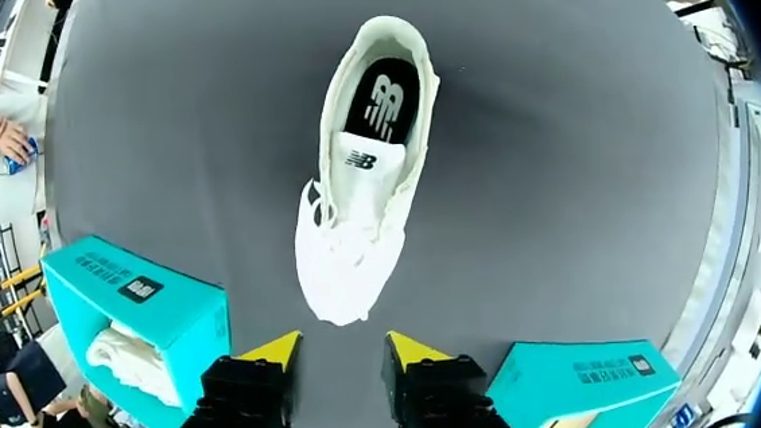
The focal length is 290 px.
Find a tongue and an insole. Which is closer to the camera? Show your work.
Tongue: pixel (367, 166), depth ≈ 20.0 cm
Insole: pixel (384, 105), depth ≈ 23.4 cm
Depths: 20.0 < 23.4
Answer: tongue
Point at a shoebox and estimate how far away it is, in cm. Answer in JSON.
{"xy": [166, 319], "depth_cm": 27.7}
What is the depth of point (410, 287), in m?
0.317
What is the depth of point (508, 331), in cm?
31.1
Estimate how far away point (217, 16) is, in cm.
26.9
